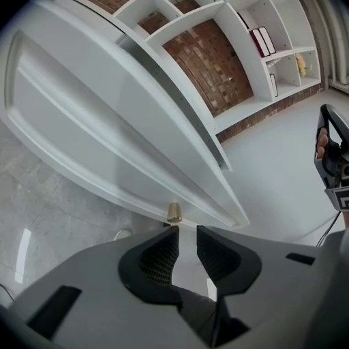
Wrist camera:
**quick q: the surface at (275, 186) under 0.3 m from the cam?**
no

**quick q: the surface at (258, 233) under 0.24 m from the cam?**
no

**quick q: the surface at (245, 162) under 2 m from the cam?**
yes

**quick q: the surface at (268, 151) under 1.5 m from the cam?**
yes

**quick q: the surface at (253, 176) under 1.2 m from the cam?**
yes

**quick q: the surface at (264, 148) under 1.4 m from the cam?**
yes

